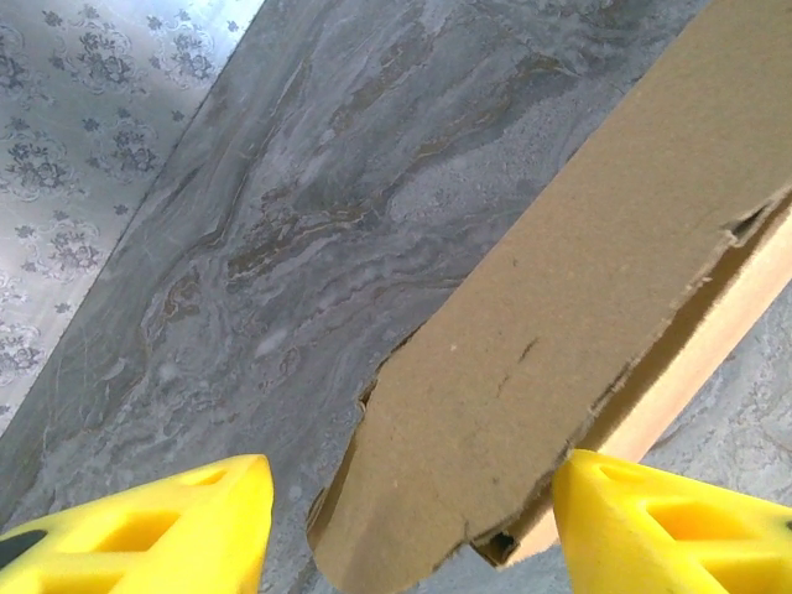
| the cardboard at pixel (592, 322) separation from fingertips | 46 millimetres |
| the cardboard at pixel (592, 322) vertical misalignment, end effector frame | up by 28 millimetres |
